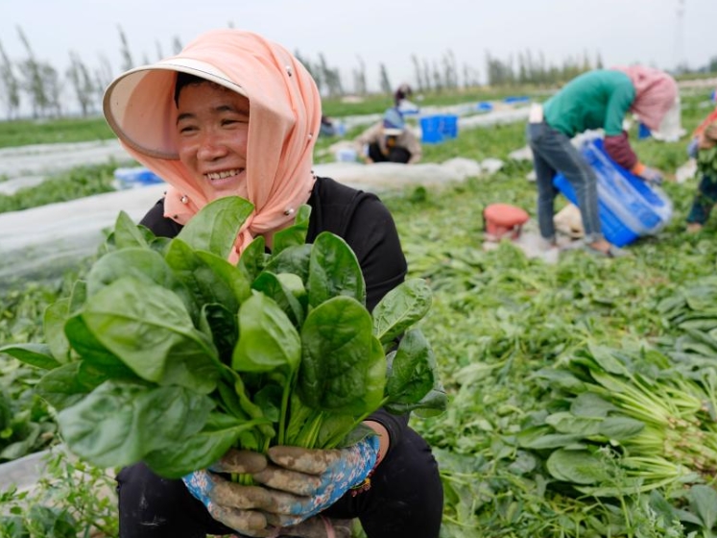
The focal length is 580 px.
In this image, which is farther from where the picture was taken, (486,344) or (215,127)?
(486,344)

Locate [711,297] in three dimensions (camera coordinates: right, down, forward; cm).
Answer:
(182, 15, 298)

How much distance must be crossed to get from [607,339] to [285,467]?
7.15 ft

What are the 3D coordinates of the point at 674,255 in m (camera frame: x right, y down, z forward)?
(2.21, -0.10, 4.05)

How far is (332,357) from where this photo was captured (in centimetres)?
87

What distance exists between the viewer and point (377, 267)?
5.17 feet

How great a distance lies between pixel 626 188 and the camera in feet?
15.2

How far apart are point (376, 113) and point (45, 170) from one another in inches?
716

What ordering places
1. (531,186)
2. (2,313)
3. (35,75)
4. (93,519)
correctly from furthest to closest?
(35,75) > (531,186) > (2,313) > (93,519)

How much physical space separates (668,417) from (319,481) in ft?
5.14

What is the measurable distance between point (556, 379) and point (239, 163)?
1.46m

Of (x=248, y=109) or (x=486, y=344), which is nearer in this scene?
(x=248, y=109)

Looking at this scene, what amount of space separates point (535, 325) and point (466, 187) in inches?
192

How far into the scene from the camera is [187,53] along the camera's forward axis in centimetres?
151

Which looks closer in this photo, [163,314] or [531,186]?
[163,314]

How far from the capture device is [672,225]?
16.2 ft

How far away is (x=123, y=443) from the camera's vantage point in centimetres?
66

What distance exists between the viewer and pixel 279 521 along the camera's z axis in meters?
1.08

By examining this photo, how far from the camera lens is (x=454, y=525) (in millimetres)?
1808

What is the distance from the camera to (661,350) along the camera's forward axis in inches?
106

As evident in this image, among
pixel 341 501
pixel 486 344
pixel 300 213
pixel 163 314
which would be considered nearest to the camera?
pixel 163 314

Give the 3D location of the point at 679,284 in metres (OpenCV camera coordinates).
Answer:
(1.90, 0.09, 3.42)

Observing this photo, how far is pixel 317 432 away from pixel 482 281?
10.5 ft
